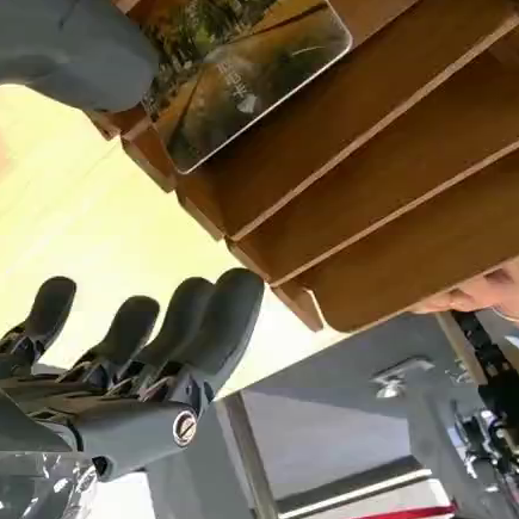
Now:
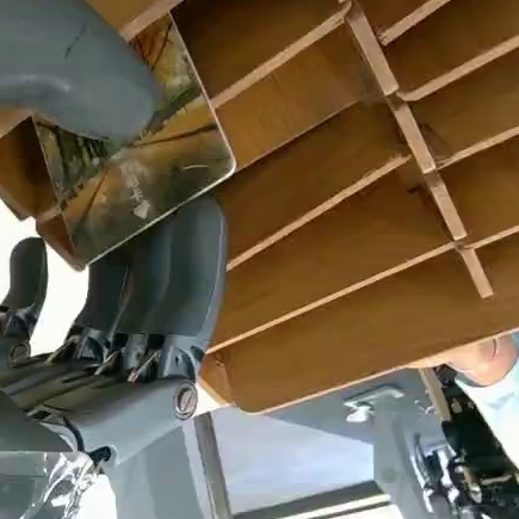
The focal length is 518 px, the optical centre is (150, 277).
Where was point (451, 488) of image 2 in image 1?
[493, 453]
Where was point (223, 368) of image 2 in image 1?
[310, 291]
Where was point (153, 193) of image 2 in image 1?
[259, 86]
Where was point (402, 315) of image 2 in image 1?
[507, 208]
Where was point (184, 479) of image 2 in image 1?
[225, 464]
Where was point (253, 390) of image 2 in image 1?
[347, 309]
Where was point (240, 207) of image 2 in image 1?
[332, 106]
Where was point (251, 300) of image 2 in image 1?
[344, 209]
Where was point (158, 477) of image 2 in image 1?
[199, 464]
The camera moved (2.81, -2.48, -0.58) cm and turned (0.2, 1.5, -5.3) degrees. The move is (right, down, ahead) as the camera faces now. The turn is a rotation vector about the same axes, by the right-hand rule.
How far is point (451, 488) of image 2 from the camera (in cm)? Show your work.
Match in image 1: (493, 453)
Lens distortion: too large to triangulate
Depth by eye ~ 188.5 cm
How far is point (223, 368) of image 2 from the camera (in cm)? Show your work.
Match in image 1: (310, 291)
Lens distortion: small
Corrected for the turn = (310, 291) rotated by (-0.2, -1.5, 5.3) degrees = (293, 307)
Parallax in x = 293 - 223 = 70 px
Pixels from centre = 293 - 150 = 143 px
Depth = (focal length * move right - pixels from centre * move ahead) / parallax = (518 * 2.81 - 143 * (-0.58)) / 70 = (1455.58 - (-82.94)) / 70 = 1538.52 / 70 = 22.0 cm
